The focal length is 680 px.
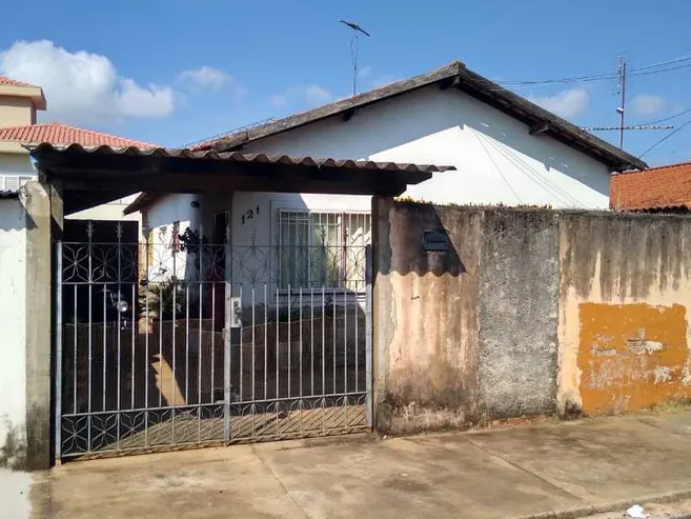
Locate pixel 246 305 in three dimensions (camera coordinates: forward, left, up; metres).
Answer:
(9.49, 1.39, -0.65)

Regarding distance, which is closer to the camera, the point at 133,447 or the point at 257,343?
the point at 133,447

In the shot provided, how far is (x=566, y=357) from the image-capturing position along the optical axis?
27.2ft

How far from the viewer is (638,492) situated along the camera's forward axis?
236 inches

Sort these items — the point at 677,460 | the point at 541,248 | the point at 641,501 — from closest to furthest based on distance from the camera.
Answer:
the point at 641,501 → the point at 677,460 → the point at 541,248

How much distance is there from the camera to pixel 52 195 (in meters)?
6.10

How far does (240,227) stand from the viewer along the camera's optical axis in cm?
969

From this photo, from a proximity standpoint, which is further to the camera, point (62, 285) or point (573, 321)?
point (573, 321)

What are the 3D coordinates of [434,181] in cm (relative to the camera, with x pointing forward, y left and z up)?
(1115, -147, 128)

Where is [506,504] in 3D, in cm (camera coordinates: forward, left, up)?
(557, -132, -202)

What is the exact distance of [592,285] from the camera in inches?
333

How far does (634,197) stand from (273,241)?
10.7 metres

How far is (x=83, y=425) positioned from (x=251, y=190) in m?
2.92

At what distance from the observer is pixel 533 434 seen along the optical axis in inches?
306

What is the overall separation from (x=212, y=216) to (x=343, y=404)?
458 cm

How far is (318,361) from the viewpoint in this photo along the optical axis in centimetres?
837

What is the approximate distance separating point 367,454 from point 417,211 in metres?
2.65

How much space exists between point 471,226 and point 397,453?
2.69 m

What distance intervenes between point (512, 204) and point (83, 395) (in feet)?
25.7

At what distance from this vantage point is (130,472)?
239 inches

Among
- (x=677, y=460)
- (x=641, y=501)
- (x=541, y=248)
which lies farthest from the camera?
(x=541, y=248)

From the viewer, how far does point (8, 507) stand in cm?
517

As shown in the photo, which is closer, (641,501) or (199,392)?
(641,501)
